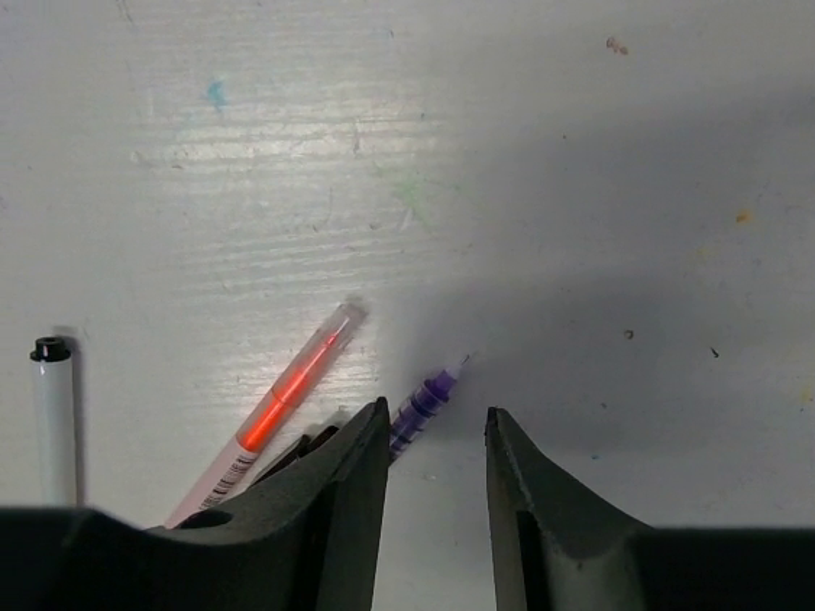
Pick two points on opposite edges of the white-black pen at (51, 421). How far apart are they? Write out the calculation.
Physical size ~ 1.1 cm
Endpoints: (39, 423), (75, 420)
Size in the image = sqrt((75 - 39)**2 + (423 - 420)**2) = 36 px
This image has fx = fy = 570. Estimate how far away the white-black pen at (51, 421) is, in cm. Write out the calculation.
Distance from the camera = focal length * physical size / size in the image = 570 * 1.1 / 36 = 17.4 cm
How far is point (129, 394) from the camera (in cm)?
17.3
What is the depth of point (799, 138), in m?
0.147
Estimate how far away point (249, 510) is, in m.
0.078
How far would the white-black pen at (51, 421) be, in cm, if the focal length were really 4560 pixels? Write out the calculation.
Distance from the camera = focal length * physical size / size in the image = 4560 * 1.1 / 36 = 139.3 cm
